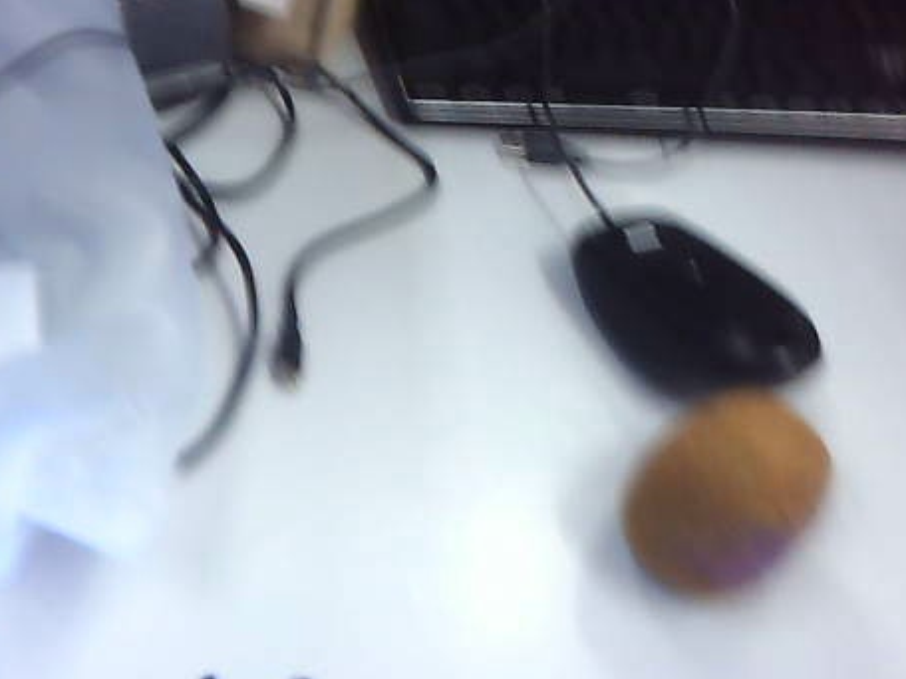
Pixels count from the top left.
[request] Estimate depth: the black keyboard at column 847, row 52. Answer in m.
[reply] 0.531 m.
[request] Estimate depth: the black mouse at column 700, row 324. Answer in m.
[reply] 0.334 m.
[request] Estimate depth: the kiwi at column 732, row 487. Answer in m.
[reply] 0.266 m.
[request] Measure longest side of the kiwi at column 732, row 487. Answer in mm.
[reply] 67 mm.
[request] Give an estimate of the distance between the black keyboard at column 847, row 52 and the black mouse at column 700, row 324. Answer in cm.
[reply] 30.3 cm.
